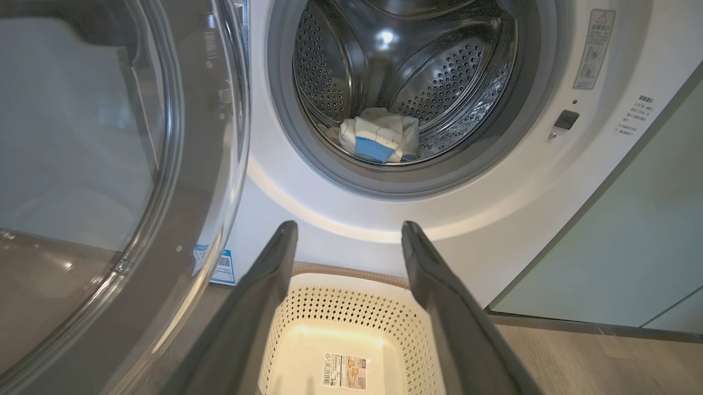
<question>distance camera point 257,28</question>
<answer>The estimated depth of point 257,28 from the camera is 284 mm.</answer>
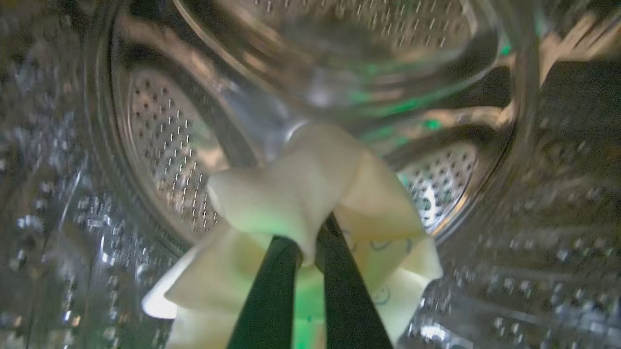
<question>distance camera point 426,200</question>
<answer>The estimated depth of point 426,200 from the camera is 285 mm.</answer>
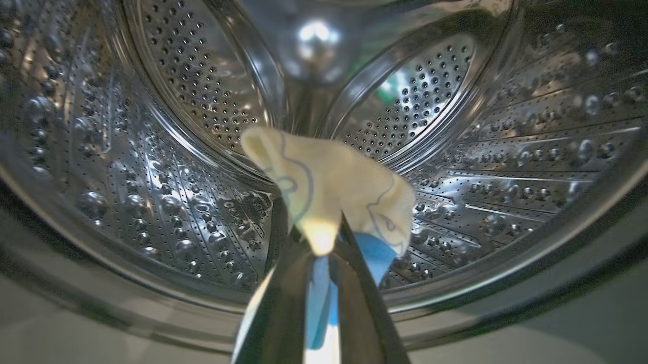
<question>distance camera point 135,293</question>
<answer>The estimated depth of point 135,293 from the camera is 153 mm.</answer>
